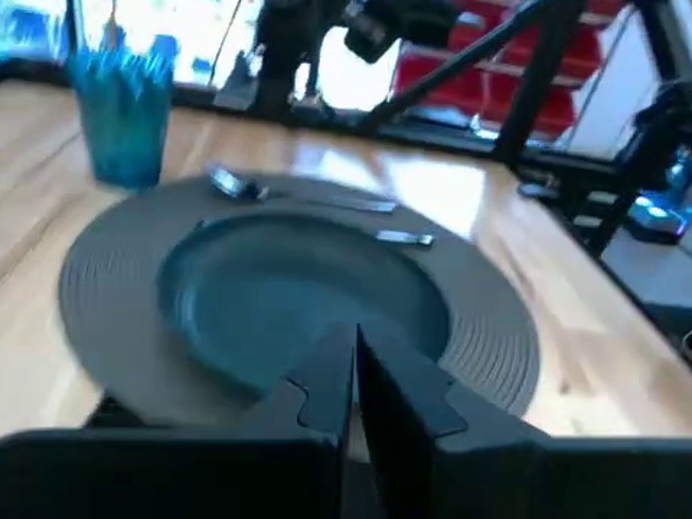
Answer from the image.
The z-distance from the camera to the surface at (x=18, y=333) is 10.6 inches.
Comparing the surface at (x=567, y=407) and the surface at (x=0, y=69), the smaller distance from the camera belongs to the surface at (x=567, y=407).
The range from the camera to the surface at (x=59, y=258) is 13.2 inches.
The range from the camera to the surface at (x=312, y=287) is 14.5 inches.
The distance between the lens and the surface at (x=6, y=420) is 8.8 inches.
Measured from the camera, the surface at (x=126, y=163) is 17.6 inches away.
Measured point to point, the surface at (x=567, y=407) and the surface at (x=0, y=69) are 31.9 inches apart.
